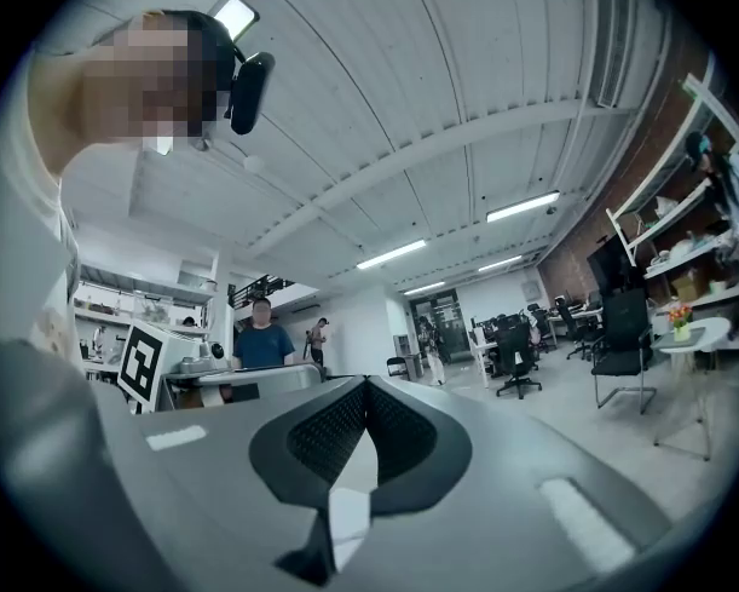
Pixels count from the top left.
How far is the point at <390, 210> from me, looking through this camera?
Its depth is about 2442 mm.

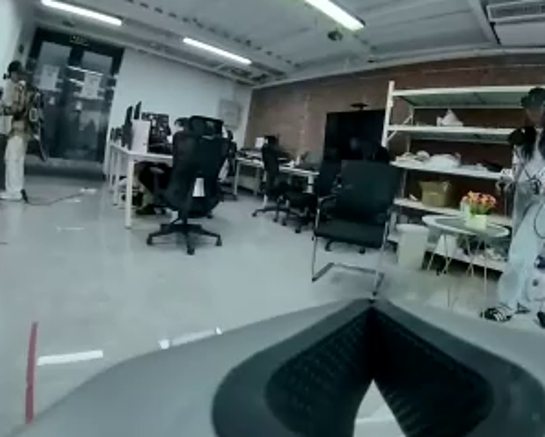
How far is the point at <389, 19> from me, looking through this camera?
Its depth is about 2648 mm.

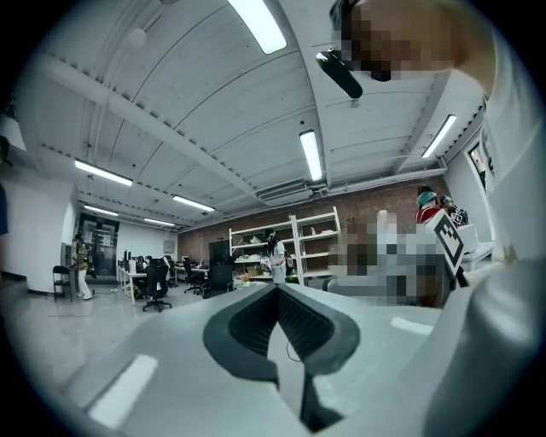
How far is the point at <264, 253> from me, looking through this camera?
Its depth is about 3846 mm.

